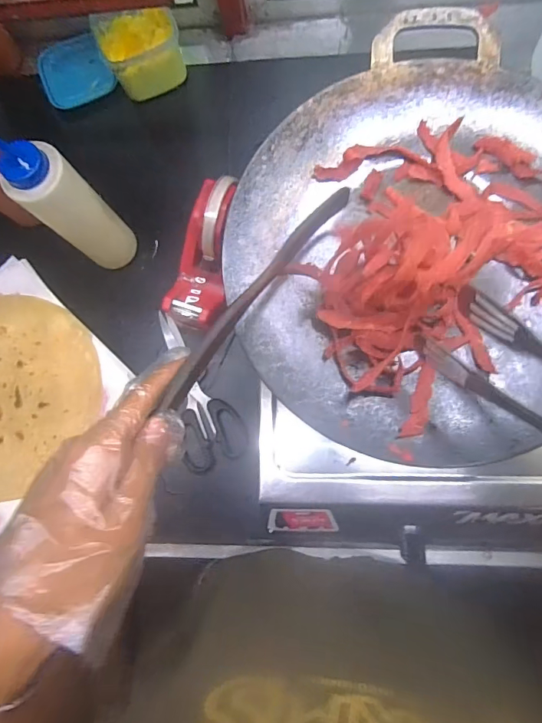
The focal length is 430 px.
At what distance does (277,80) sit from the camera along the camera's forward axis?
0.575 metres

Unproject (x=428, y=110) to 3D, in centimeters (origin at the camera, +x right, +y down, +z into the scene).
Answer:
(13.9, -22.2, 37.5)

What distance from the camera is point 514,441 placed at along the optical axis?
1.105 ft

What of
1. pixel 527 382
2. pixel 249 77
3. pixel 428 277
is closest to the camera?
pixel 428 277

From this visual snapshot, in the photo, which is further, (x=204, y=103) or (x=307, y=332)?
(x=204, y=103)

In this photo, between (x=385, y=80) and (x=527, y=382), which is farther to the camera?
(x=385, y=80)

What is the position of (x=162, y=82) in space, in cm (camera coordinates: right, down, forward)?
(-14.5, -37.1, 56.6)

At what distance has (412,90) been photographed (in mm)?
376

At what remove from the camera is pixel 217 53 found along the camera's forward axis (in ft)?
1.962

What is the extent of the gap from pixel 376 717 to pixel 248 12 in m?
0.739

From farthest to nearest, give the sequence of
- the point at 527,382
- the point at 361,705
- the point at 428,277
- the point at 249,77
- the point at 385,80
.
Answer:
the point at 249,77 → the point at 385,80 → the point at 527,382 → the point at 428,277 → the point at 361,705

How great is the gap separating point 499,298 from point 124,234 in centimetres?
41.5

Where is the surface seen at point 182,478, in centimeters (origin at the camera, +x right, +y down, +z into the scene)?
(-10.4, 13.7, 50.8)

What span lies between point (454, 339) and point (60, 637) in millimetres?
330

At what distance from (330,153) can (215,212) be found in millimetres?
123

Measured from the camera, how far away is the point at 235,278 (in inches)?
14.64

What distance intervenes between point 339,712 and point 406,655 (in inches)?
5.95

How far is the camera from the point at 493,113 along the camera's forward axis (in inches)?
14.46

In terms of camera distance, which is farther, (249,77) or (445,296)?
(249,77)

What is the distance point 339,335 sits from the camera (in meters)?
0.358

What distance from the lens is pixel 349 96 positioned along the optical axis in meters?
0.379

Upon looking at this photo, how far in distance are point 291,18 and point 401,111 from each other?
0.342 meters

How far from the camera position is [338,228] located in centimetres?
39.0
